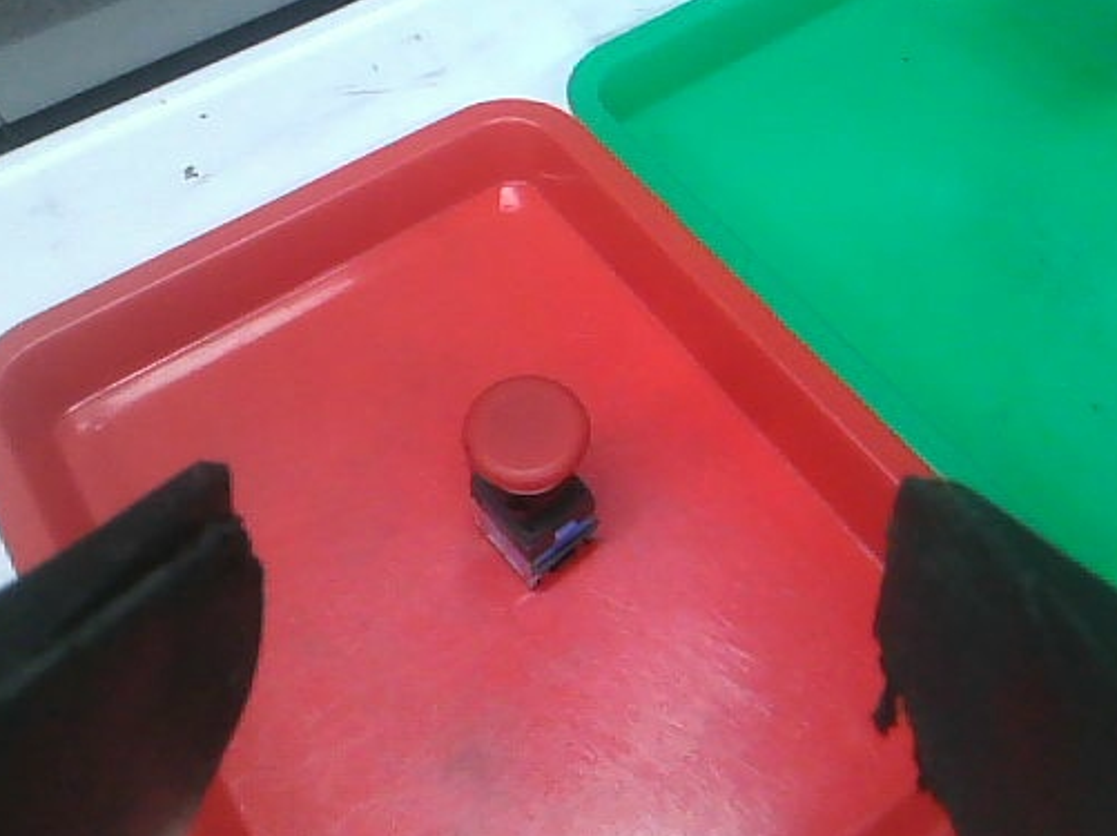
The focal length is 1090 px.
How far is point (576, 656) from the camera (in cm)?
35.8
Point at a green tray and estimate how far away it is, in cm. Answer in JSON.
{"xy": [988, 175], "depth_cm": 48.2}
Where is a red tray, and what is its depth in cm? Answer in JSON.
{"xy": [652, 716], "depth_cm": 34.7}
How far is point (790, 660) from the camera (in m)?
0.356
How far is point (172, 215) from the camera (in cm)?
47.8
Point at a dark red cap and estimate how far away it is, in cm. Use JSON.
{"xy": [527, 426], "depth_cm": 32.0}
